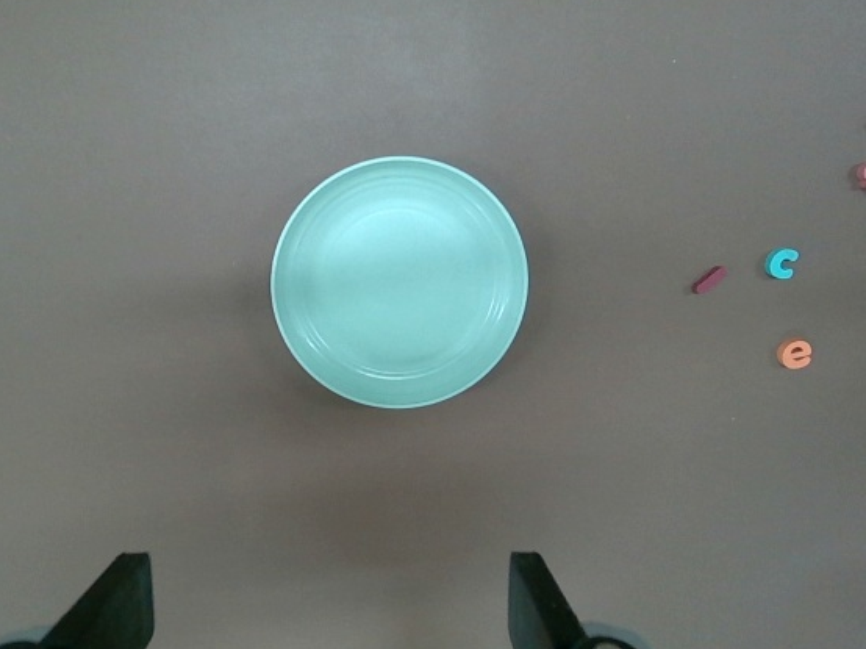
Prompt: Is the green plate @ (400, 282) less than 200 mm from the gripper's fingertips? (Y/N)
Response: N

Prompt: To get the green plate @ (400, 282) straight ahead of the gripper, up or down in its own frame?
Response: up

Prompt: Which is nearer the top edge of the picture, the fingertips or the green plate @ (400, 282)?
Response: the green plate @ (400, 282)

